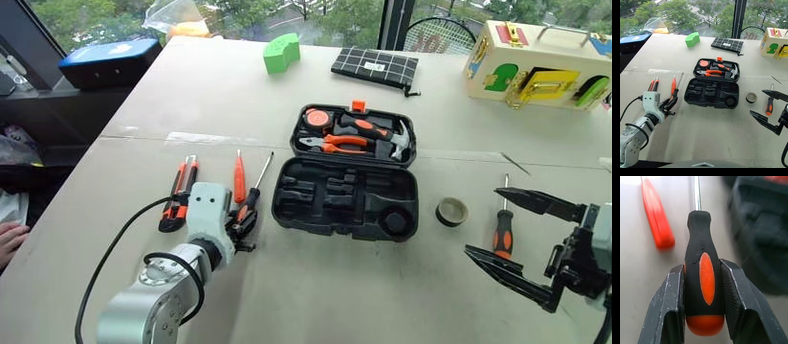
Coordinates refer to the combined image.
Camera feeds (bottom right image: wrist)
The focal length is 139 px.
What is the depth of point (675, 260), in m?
0.12
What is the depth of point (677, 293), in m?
0.06
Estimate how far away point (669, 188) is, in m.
0.17
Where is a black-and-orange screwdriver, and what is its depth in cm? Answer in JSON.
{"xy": [703, 280], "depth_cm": 7.6}
